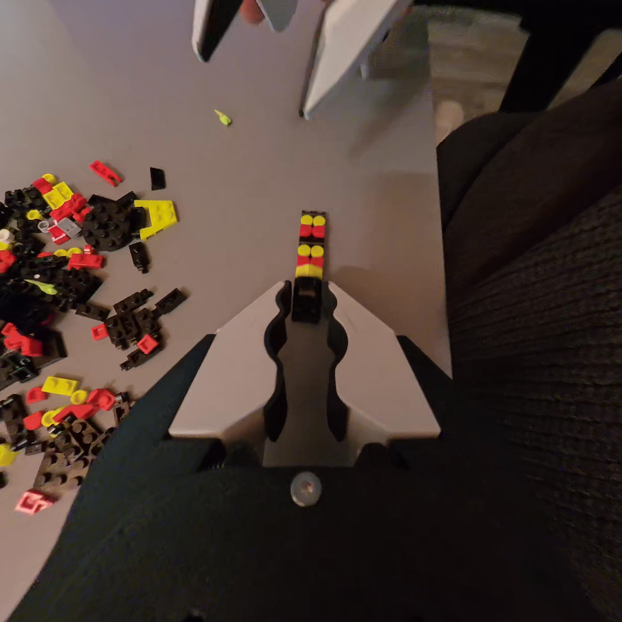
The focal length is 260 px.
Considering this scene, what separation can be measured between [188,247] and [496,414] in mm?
194

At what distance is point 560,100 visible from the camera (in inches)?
44.50

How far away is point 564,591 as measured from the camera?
0.042 metres

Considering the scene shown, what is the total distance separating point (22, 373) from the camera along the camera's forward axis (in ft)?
0.469

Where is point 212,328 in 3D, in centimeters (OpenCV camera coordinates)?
(-5.9, 1.0, 15.8)

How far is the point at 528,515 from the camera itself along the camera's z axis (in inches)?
1.97

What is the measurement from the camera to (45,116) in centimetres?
19.9

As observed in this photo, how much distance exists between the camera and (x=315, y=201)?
0.187 meters

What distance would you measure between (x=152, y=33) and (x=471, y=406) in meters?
0.365

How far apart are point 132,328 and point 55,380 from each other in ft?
0.151

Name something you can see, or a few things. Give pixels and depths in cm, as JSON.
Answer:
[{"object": "grey table", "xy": [262, 161], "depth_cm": 19.5}]

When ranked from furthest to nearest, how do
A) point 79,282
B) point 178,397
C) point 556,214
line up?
point 79,282
point 556,214
point 178,397

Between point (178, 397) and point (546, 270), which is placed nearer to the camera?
point (178, 397)

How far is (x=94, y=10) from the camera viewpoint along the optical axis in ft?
0.776

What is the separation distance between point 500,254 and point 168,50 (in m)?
0.308

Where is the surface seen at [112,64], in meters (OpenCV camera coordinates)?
(-0.166, -0.206, 0.218)

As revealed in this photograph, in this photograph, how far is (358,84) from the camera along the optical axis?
0.728 ft

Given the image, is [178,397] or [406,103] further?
[406,103]
